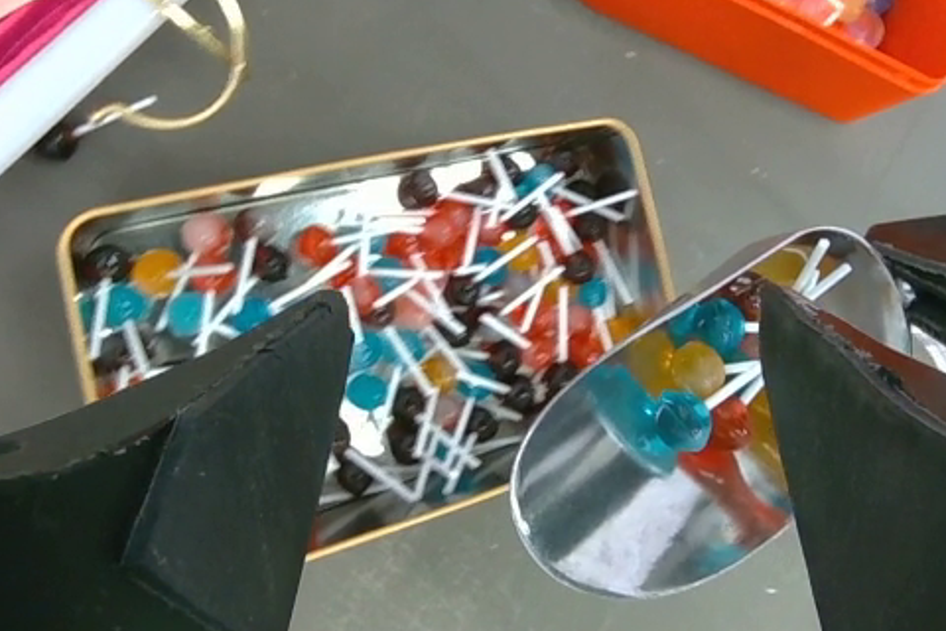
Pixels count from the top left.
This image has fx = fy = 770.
**In the direction the fingers point, how far is the orange tray near [753, 30] ahead of the jaws? A rough figure will do.**
Approx. 0.20 m.

**In the direction the gripper is pointing, how far off is the candies near [436, 294]? A rough figure will do.**
0.08 m.

**How far to go forward till I'm level with the gold tin near [306, 178]? A rough figure will do.**
0.09 m more.

**In the left-right direction, how far is the orange tray near [753, 30] from the fingers? A rough figure will do.**
0.09 m to the right.

**What lateral correction lines the TCP up with the candies near [436, 294]? A rough figure will do.**
Estimate: 0.04 m to the left.

**The gripper must shift which way to line up with the gold tin near [306, 178], left or right?**
Left!

